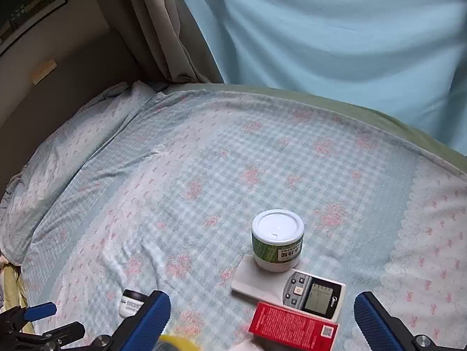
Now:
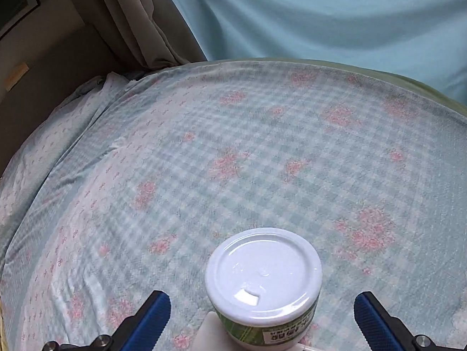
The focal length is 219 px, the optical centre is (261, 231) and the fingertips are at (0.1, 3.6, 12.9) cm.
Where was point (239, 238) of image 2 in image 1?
[265, 213]
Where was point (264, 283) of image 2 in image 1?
[278, 230]
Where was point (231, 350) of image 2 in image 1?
[257, 272]
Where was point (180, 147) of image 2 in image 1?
[217, 160]
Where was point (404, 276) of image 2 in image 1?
[351, 240]
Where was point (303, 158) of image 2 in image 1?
[298, 175]
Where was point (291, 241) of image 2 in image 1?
[290, 215]
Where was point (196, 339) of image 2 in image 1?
[236, 271]
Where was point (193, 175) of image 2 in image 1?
[229, 180]
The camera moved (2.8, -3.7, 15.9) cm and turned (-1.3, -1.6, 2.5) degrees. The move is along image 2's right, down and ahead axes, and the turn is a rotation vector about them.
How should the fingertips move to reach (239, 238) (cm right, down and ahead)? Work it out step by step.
In image 1: (265, 213)
Lens distortion: small
Corrected for the turn = (265, 213) rotated by (1.3, 1.6, -2.5) degrees = (270, 208)
Shift in x = 270 − 239 = 31 px
Pixels from centre = 270 − 261 = 9 px
Depth = (focal length × move right − pixels from centre × move ahead) ÷ shift = (219 × 2.8 − 9 × 15.9) ÷ 31 = (613.2 − 143.1) ÷ 31 = 470.1 ÷ 31 = 15.2 cm
Right of the camera = (x − centre x) × depth ÷ focal length = (239 − 261) × 15.2 ÷ 219 = -1.5 cm
Down from the camera = (y − centre y) × depth ÷ focal length = (238 − 231) × 15.2 ÷ 219 = 0.5 cm
From the fingertips = (right, down, depth) − fingertips = (-1.5, 0.5, 15.2) − (0.1, 3.6, 12.9) = (-1.6, -3.1, 2.3) cm
If I closed now, would that point be between the fingertips? no
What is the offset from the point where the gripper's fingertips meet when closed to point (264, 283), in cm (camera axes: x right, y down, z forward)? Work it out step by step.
In image 1: (278, 230)
Lens distortion: small
Corrected for the turn = (278, 230) rotated by (1.3, 1.6, -2.5) degrees = (284, 224)
Shift in y = 224 − 283 = -59 px
Pixels from centre = 224 − 231 = -7 px
Depth = (focal length × move down − pixels from centre × move ahead) ÷ shift = (219 × (-3.7) − (-7) × 15.9) ÷ (-59) = (-810.3 − (-111.3)) ÷ (-59) = -699 ÷ (-59) = 11.8 cm
Right of the camera = (x − centre x) × depth ÷ focal length = (264 − 261) × 11.8 ÷ 219 = 0.2 cm
Down from the camera = (y − centre y) × depth ÷ focal length = (283 − 231) × 11.8 ÷ 219 = 2.8 cm
From the fingertips = (right, down, depth) − fingertips = (0.2, 2.8, 11.8) − (0.1, 3.6, 12.9) = (0.1, -0.8, -1.1) cm
If I closed now, would that point be between the fingertips? maybe
